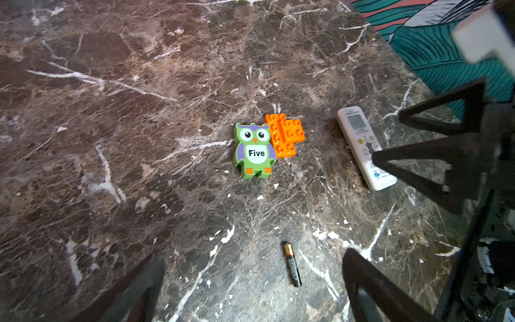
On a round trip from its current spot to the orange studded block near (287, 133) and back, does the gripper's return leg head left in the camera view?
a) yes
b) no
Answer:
a) yes
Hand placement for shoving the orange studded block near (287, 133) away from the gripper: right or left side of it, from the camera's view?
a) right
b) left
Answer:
b) left
